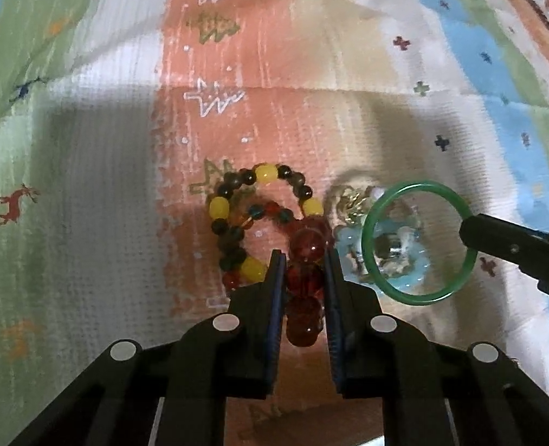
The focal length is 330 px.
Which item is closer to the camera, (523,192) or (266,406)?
(266,406)

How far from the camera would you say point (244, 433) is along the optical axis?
16.4 cm

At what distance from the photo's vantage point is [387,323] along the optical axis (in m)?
0.077

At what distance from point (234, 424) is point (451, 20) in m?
0.479

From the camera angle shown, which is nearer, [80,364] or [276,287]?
[276,287]

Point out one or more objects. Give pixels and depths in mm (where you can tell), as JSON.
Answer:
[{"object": "red bead bracelet", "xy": [304, 283]}, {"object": "striped patterned cloth", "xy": [80, 50], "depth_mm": 198}]

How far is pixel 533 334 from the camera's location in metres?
0.220

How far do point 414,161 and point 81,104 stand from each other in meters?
0.255

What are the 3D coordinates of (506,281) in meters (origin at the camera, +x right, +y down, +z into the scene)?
(0.194, 0.057, 0.230)

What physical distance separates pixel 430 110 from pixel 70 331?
0.325 metres

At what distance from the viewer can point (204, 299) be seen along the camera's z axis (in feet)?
0.598

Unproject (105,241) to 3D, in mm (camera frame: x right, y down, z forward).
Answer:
(-98, 13, 176)

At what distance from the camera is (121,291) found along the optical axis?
17.1 cm

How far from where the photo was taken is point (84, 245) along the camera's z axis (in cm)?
17.2

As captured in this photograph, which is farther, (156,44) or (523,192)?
(523,192)

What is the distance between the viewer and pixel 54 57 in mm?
191

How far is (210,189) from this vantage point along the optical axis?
0.662ft

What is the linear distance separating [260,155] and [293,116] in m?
0.042
